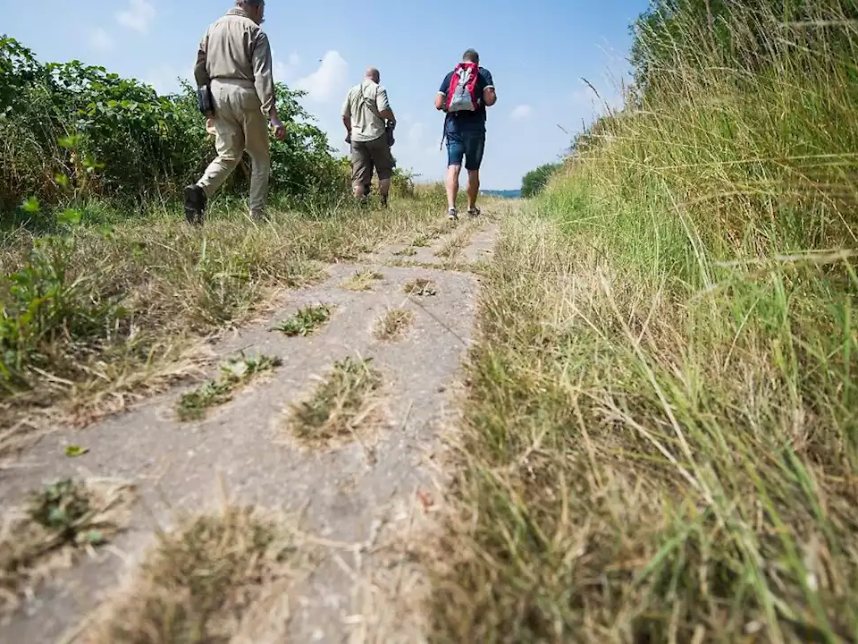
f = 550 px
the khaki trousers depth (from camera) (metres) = 4.4
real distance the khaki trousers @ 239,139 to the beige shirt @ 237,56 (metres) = 0.6
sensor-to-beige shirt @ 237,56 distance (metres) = 4.1
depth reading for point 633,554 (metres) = 1.4
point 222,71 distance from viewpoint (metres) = 4.1
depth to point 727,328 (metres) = 1.9
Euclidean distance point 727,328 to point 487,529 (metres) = 1.2
